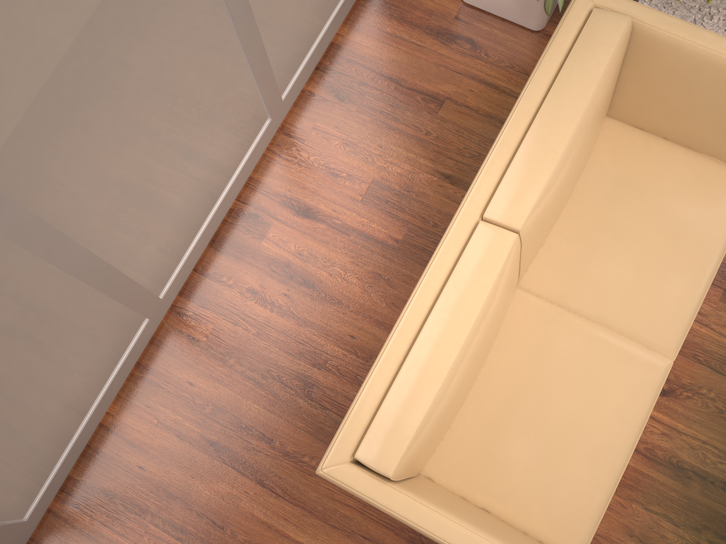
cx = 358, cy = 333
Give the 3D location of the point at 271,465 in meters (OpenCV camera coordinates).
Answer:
(-0.35, 0.55, 2.56)

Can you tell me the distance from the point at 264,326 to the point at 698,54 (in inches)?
72.6

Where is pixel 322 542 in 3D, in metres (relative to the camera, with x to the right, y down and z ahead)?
(-0.14, 0.83, 2.49)

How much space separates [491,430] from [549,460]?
21cm

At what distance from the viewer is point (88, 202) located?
191cm

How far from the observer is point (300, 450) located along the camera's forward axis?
2567 millimetres

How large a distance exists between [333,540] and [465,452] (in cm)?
72

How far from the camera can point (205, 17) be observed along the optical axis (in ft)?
6.57

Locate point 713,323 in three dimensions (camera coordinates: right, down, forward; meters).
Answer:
(1.45, -0.04, 2.55)

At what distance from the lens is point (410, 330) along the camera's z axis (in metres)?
1.82

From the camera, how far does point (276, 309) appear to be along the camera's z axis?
270cm

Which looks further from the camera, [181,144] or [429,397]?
[181,144]

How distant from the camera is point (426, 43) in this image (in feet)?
9.54

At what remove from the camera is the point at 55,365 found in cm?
216

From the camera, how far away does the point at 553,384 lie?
2132 mm

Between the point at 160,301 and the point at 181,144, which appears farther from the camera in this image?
the point at 160,301

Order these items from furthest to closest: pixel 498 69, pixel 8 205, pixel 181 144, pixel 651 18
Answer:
pixel 498 69 → pixel 181 144 → pixel 651 18 → pixel 8 205

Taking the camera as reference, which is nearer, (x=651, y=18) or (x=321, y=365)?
(x=651, y=18)

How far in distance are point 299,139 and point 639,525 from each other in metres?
2.16

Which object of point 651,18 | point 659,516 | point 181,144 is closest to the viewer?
point 651,18

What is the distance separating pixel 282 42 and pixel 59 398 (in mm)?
1634

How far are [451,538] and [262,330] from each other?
1.32 metres

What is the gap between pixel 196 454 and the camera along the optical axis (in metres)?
2.60
